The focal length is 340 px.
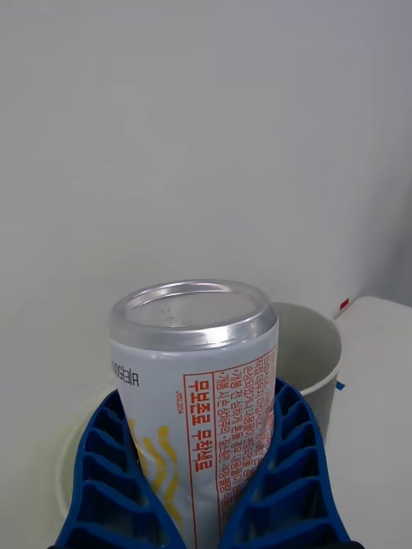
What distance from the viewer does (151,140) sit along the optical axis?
1.273 feet

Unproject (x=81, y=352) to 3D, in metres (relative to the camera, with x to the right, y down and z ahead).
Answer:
(-0.149, 0.093, 0.407)

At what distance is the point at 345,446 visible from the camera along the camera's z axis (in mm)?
560

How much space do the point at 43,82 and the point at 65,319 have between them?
0.237m

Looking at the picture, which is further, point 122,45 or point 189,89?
point 189,89

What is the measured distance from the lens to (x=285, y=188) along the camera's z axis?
0.563 m

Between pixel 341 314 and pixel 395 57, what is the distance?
570mm

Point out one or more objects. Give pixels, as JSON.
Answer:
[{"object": "can", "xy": [202, 404]}]

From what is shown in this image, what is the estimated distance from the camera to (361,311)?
2.817 ft

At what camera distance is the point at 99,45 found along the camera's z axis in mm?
325

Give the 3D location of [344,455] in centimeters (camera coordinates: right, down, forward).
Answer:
(22.9, 29.4, 54.7)

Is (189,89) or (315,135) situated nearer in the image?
(189,89)

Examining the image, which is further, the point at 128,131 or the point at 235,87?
the point at 235,87

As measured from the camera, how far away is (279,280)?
0.632 m

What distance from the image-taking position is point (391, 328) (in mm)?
777

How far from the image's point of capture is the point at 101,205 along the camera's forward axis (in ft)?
1.222

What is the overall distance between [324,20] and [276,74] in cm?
12.5

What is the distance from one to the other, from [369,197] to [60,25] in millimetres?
684
